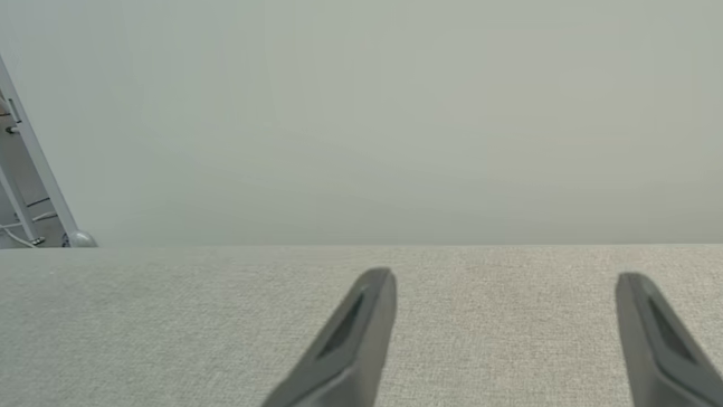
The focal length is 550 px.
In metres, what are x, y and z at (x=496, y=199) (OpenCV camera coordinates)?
(0.168, -0.004, 0.671)

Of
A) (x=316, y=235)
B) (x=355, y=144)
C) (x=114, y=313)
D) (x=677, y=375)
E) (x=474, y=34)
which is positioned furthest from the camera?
(x=316, y=235)

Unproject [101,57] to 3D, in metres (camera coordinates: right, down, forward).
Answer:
(-0.326, -0.184, 0.795)

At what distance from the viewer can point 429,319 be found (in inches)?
15.05

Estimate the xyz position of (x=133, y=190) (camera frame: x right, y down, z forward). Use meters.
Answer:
(-0.324, -0.015, 0.887)

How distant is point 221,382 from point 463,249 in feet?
0.752

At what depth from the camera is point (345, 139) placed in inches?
28.14

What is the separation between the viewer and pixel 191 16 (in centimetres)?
71.9

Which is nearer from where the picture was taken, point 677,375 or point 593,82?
point 677,375

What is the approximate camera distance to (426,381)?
1.058 feet

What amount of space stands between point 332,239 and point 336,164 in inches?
4.57

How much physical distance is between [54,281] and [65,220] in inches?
18.60

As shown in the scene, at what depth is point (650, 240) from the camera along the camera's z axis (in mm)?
613

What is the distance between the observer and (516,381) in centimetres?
30.9

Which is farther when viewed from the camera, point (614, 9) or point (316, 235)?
point (316, 235)

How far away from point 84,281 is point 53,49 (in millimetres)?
426

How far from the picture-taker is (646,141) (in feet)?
1.864

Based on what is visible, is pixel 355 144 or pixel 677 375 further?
pixel 355 144

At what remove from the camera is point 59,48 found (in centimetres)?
81.4

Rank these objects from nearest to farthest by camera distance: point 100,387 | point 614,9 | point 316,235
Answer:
point 100,387, point 614,9, point 316,235

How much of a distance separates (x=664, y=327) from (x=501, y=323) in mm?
293

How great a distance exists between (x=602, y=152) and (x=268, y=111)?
41.7 centimetres

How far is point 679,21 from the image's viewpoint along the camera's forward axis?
1.661 feet
